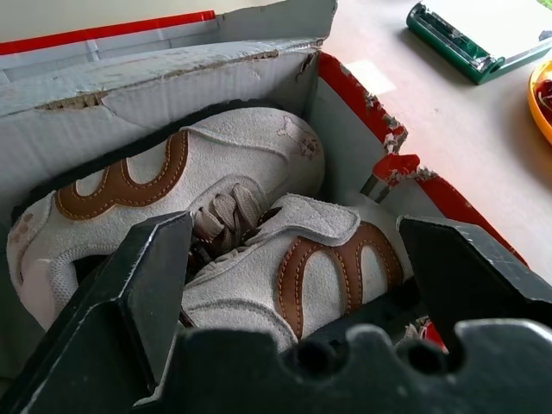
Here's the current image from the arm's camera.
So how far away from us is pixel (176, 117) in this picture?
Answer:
147 mm
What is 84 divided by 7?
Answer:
84 divided by 7 is 12.
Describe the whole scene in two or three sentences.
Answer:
A pair of pale suede shoes with brown stitched trim sits in a worn cardboard box with red edges. Dark gripper jaws reach in from the bottom of the view. The box is on a light surface, with a green object and part of an orange rounded item near the upper right.
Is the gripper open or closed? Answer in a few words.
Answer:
It is open.
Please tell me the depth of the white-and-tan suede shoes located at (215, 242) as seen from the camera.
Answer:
141 mm
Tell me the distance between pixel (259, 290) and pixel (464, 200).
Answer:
78 mm
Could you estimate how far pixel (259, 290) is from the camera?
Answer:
120 mm
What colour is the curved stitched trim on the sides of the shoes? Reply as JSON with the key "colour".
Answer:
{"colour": "brown"}
